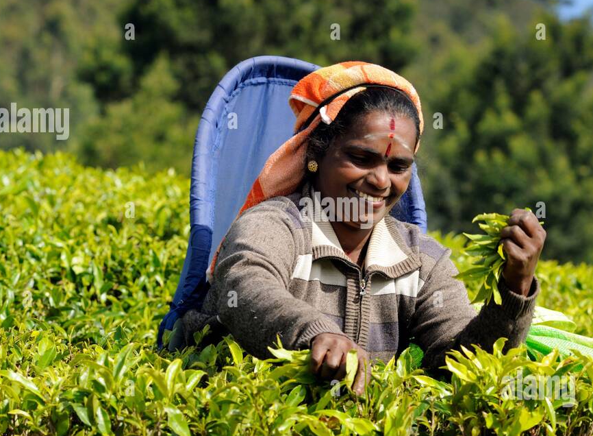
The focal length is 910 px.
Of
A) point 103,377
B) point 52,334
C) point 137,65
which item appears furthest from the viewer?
point 137,65

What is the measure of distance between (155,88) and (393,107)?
19123 millimetres

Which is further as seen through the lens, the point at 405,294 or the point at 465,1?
the point at 465,1

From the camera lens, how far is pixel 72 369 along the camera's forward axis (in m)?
2.16

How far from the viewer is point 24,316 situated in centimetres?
345

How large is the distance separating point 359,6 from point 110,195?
20.7 m

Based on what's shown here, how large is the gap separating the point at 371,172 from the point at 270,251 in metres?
0.40

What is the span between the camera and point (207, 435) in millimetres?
1894

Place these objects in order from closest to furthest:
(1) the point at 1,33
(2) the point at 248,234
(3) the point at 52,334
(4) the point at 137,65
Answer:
(2) the point at 248,234 < (3) the point at 52,334 < (4) the point at 137,65 < (1) the point at 1,33

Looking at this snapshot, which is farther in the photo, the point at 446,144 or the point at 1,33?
the point at 1,33

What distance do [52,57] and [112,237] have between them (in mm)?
52466

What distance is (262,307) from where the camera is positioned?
2.21m

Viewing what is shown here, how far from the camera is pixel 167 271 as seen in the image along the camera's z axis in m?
4.33

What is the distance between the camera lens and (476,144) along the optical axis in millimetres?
21345

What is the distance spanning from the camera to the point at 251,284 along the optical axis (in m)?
2.28

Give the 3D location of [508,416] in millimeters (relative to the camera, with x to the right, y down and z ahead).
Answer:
(449, 420, 1908)

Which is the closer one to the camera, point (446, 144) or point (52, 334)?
point (52, 334)

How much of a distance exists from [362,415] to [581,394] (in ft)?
1.62

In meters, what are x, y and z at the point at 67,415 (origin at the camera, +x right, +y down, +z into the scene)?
(-0.48, 0.41, 1.93)

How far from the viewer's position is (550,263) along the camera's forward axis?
18.5ft

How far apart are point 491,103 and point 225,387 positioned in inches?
825

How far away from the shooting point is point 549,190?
19523mm

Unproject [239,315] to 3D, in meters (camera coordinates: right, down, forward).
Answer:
(-0.14, 0.24, 2.28)
